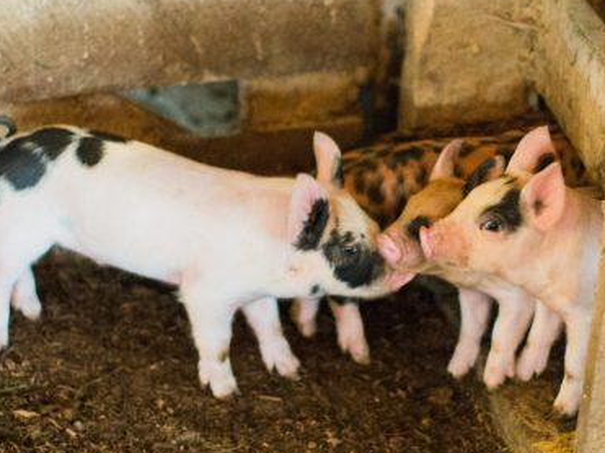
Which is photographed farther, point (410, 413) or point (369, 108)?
point (369, 108)

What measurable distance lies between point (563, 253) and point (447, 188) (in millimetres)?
372

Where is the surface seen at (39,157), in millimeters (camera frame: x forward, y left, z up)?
(4134, 701, 185)

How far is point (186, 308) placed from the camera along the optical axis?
4411 mm

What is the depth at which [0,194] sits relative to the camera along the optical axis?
4155 millimetres

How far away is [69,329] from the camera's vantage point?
456 cm

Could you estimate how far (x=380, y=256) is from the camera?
392cm

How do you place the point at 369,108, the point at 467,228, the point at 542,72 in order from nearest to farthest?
the point at 467,228 → the point at 542,72 → the point at 369,108

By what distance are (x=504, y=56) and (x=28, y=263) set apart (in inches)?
58.7

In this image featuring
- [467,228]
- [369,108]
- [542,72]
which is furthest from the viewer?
[369,108]

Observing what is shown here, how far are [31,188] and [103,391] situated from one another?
0.60 m

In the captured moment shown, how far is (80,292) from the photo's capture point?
15.6 ft

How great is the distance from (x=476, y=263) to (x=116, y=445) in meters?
1.06

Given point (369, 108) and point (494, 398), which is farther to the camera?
point (369, 108)

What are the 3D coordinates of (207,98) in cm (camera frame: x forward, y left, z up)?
(566, 35, 47)

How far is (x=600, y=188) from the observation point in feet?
12.7

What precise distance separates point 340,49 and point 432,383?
3.48 ft

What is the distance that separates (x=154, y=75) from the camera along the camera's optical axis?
14.8 feet

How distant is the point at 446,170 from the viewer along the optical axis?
4.04m

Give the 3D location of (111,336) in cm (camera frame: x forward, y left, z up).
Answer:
(453, 56, -32)

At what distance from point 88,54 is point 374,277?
1.11 metres

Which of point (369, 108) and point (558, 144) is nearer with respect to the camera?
point (558, 144)

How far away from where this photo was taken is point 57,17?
4.33 m
